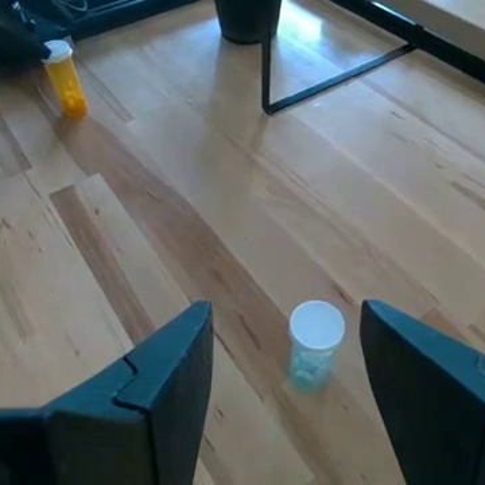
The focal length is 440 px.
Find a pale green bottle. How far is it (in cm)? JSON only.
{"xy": [314, 342], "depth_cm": 20.3}
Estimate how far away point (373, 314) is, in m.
0.10
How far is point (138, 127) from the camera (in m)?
0.40
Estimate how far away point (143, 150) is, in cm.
38.3
